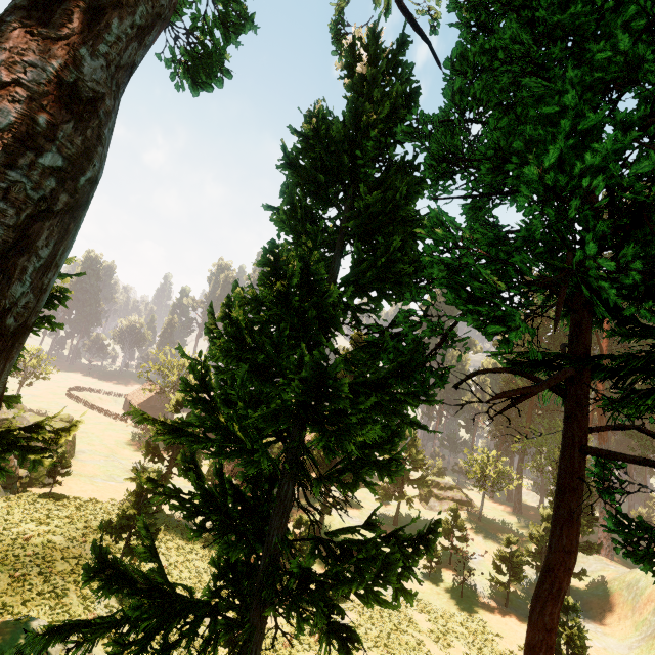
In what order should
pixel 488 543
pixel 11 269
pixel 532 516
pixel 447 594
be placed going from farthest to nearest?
pixel 532 516, pixel 488 543, pixel 447 594, pixel 11 269

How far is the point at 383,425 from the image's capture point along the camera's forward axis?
9.93m

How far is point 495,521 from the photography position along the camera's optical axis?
49.9 meters

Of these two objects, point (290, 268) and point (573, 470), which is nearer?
point (290, 268)

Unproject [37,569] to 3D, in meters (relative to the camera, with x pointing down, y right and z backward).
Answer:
(12.37, -14.83, -16.73)

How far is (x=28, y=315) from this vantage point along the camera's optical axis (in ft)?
10.7

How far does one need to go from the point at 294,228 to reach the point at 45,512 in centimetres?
2776

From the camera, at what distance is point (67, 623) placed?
21.9ft

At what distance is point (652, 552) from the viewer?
7898mm

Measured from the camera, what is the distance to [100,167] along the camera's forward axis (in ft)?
12.6

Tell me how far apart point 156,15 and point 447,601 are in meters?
40.9

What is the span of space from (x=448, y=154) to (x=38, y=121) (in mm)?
8529

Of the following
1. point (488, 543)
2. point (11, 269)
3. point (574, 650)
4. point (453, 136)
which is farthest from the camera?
point (488, 543)

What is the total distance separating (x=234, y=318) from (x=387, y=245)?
4309mm

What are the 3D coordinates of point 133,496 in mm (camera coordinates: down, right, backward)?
(10449, -11964, -20203)

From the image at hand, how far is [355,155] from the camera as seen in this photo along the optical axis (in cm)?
990

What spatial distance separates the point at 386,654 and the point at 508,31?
30548 mm

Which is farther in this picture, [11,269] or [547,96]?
[547,96]

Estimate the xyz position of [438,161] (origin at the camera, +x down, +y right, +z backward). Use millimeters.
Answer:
(-4614, 3081, -9086)

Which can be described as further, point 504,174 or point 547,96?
point 504,174

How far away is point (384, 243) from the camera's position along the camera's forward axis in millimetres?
8500

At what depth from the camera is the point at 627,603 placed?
1206 inches

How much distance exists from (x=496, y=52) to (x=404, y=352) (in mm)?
8004
